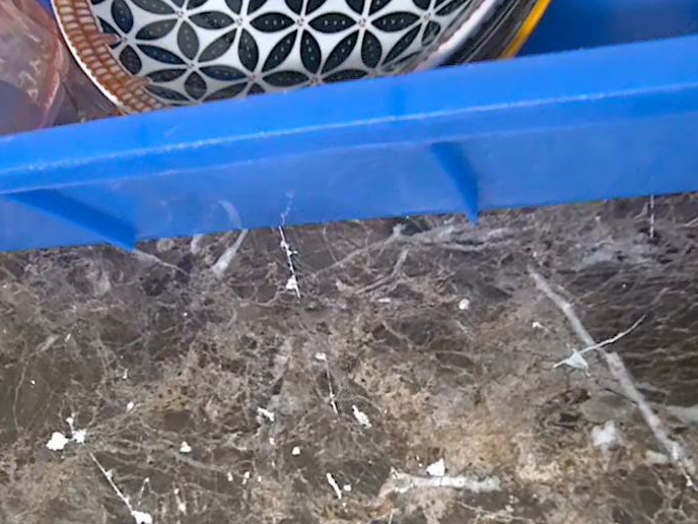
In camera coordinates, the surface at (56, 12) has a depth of 28 centimeters.
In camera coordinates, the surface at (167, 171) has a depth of 21 centimeters.
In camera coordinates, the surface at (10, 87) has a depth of 27 centimeters.
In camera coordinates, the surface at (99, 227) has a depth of 28 centimeters.
